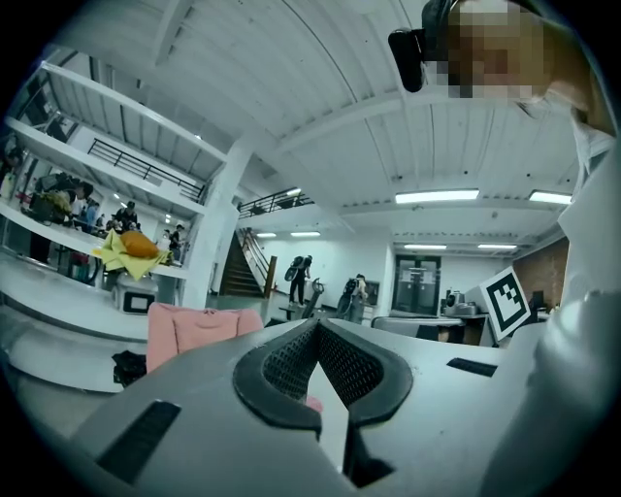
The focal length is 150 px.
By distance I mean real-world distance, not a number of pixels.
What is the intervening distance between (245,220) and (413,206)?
528.4cm

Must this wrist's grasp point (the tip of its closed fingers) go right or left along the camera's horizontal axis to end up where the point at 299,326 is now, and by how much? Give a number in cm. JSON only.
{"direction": "left", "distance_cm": 1.8}

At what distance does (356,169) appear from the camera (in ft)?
6.899

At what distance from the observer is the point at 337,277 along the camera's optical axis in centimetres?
410.2

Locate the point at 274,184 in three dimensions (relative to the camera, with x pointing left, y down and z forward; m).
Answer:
(1.330, -2.084, 4.543)

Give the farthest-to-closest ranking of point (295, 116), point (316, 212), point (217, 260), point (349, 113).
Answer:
point (316, 212) → point (217, 260) → point (295, 116) → point (349, 113)

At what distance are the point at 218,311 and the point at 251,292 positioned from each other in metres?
3.212

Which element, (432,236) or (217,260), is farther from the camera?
(432,236)

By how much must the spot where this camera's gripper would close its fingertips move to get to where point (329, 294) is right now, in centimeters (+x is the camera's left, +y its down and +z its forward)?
(-42.3, 128.7, 395.1)

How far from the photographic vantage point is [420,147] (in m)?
1.371

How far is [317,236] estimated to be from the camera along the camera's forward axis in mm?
4730

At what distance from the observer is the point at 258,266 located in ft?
13.708

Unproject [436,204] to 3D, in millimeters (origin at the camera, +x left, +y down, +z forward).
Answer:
(-2077, -742, 2026)

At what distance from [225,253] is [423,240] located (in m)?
5.307

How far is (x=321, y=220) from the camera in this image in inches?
170.24

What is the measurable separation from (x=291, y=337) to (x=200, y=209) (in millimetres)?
1066

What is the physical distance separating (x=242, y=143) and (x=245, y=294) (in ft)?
11.063

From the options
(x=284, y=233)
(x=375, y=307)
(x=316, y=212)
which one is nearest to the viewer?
(x=375, y=307)

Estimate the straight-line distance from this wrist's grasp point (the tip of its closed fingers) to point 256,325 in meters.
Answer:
0.915

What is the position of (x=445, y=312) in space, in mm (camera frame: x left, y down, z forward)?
(-4149, 2035, 3482)

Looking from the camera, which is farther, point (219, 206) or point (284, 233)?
point (284, 233)

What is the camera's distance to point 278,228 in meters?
4.962

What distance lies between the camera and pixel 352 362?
6.6 cm

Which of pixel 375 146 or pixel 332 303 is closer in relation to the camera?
pixel 375 146

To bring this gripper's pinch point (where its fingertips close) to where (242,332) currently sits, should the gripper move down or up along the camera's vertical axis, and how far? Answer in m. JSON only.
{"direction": "down", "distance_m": 0.464}

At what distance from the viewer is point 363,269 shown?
12.555 feet

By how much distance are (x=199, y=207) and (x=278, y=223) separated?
3.928 m
